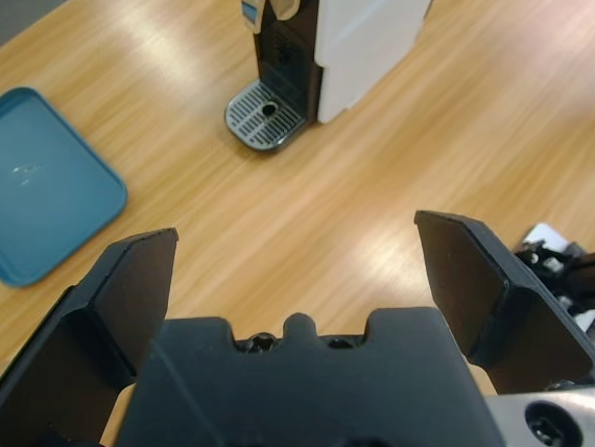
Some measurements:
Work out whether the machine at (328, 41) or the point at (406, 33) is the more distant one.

the point at (406, 33)

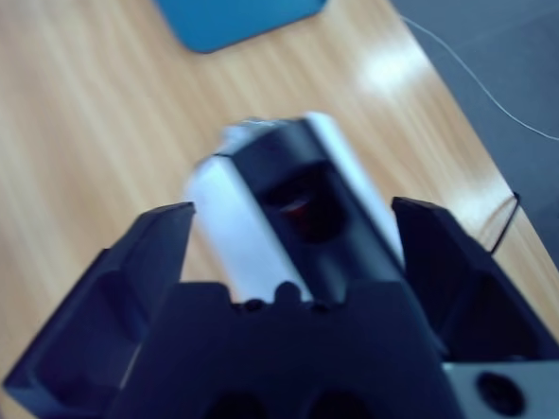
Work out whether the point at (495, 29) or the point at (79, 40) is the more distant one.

the point at (495, 29)

